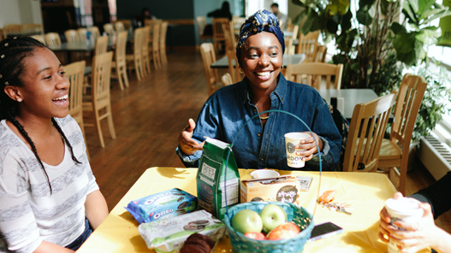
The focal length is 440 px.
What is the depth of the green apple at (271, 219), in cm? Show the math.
Opposite edges: (262, 227), (286, 214)
True span ≈ 6.4 cm
Span in pixels = √((286 - 262)² + (227 - 214)²) = 27 px
Depth = focal length · true span / span in pixels = 440 · 6.4 / 27 = 104.3 cm
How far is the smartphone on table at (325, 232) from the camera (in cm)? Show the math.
Opposite edges: (308, 240), (343, 229)
True span ≈ 10.1 cm
Span in pixels = √((343 - 308)² + (240 - 229)²) = 37 px
Depth = focal length · true span / span in pixels = 440 · 10.1 / 37 = 120.1 cm
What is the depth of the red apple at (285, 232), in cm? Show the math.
Opposite edges: (265, 238), (299, 227)
True span ≈ 8.0 cm
Span in pixels = √((299 - 265)² + (238 - 227)²) = 36 px
Depth = focal length · true span / span in pixels = 440 · 8.0 / 36 = 97.8 cm
